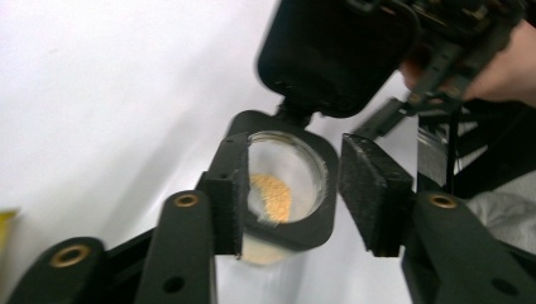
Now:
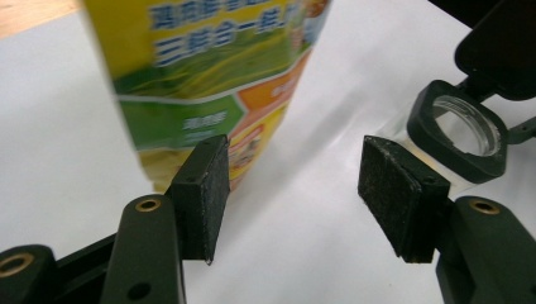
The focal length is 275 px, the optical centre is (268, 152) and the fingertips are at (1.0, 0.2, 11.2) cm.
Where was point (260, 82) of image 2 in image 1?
out of view
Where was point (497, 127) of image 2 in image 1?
[324, 160]
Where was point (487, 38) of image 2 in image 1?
[279, 44]
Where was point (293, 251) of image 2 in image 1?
out of view
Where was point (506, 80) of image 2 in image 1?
[326, 92]
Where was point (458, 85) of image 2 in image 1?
[275, 111]
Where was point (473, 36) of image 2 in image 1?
[265, 46]
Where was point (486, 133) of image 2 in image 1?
[314, 172]
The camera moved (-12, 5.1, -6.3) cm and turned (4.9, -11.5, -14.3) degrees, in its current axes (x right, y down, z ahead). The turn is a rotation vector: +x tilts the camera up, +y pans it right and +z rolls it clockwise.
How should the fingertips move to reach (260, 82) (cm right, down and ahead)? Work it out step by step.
Same point in image 1: out of view, so can't triangulate
Estimated depth ≈ 13.8 cm
Right of the camera = (x - centre x) · depth / focal length = (260 - 268) · 13.8 / 275 = -0.4 cm
Down from the camera = (y - centre y) · depth / focal length = (82 - 152) · 13.8 / 275 = -3.5 cm
From the fingertips = (right, down, depth) - fingertips = (-0.4, -3.5, 13.8) - (1.0, 0.2, 11.2) = (-1.4, -3.7, 2.6) cm
Between the fingers? no
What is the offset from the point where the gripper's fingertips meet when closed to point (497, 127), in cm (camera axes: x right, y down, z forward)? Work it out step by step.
Same point in image 1: (324, 160)
Lens distortion: small
Without the rotation = (324, 160) rotated by (-4.9, 11.5, 14.3) degrees = (378, 207)
Parallax in x = 378 - 497 = -119 px
Pixels from centre = 378 - 268 = 110 px
Depth = (focal length · move right - pixels from centre · move ahead) / parallax = (275 · (-12) - 110 · (-6.3)) / (-119) = (-3300 - (-693)) / (-119) = -2607 / (-119) = 21.9 cm
Right of the camera ≈ 18.5 cm
Down from the camera ≈ -2.0 cm
From the fingertips = (right, down, depth) - fingertips = (18.5, -2.0, 21.9) - (1.0, 0.2, 11.2) = (17.5, -2.2, 10.7) cm
Between the fingers? no
